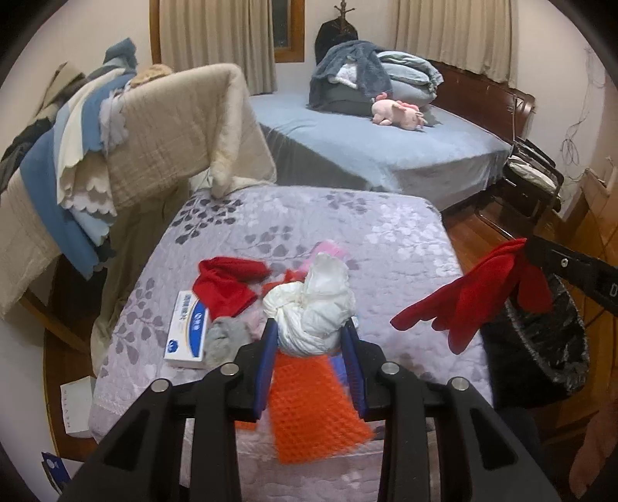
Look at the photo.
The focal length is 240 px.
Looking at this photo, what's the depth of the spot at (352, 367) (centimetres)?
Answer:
about 8.5 cm
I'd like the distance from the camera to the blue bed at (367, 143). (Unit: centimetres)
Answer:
about 82.4 cm
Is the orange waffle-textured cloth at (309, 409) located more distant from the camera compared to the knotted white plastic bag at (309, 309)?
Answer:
yes
